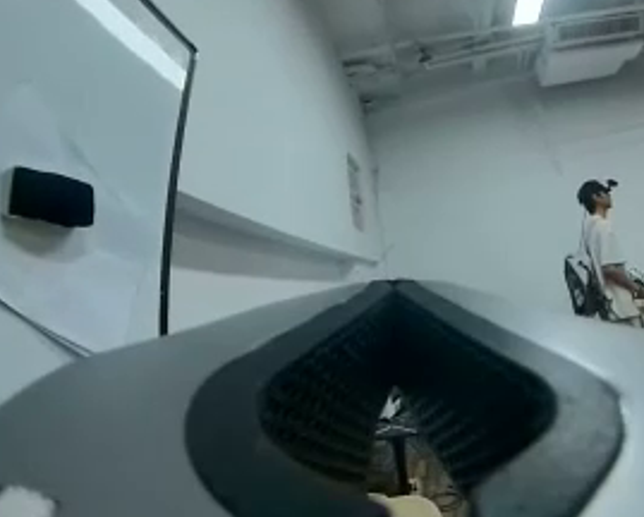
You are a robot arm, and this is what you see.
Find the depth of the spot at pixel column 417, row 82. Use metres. Looking through the camera, the spot at pixel column 417, row 82 is about 3.064 m away.
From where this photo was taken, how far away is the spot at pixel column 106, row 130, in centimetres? From the lens, the spot at pixel column 106, row 130 is about 49.1 cm away.
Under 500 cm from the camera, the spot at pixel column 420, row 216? Yep
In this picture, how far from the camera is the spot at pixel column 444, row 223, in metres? Measured from the camera, the spot at pixel column 444, row 223 is 2.955 m away.
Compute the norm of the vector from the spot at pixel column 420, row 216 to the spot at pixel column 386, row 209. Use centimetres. Taking depth into account, the spot at pixel column 420, row 216 and the spot at pixel column 386, row 209 are 29.9 cm apart.
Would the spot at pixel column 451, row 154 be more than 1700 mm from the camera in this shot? Yep
